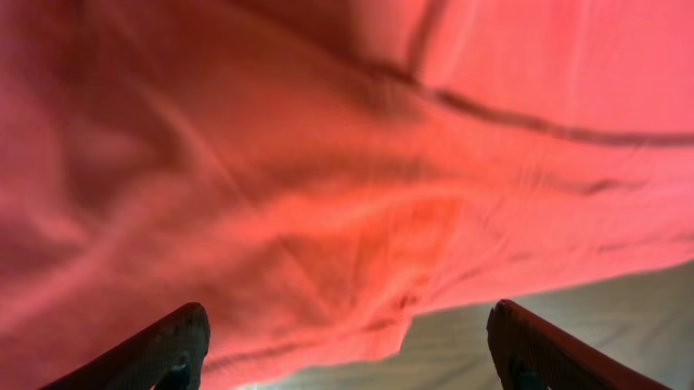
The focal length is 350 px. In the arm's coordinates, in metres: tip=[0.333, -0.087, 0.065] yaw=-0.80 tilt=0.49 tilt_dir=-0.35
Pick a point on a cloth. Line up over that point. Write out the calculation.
Cloth: pixel (333, 167)
Going straight down, the gripper lands at: (276, 231)
Gap right in the picture ≈ 0.028 m
Gap up in the picture ≈ 0.029 m
Picture right, in the arm's axes = (cos(yaw), sin(yaw)) = (cos(-0.80), sin(-0.80)) = (0.697, -0.717)
Picture up, in the arm's axes = (-sin(yaw), cos(yaw)) = (0.717, 0.697)
Move = gap right × picture right + gap up × picture up = 0.028 × (0.697, -0.717) + 0.029 × (0.717, 0.697) = (0.040, 0.000) m
Goal = tip + move = (0.333, -0.087) + (0.040, 0.000) = (0.373, -0.087) m
Length of the move = √(0.040² + 0.000²) = 0.040 m
Lined up before moving (within 0.02 m)? 0.040 ≥ 0.02, so no
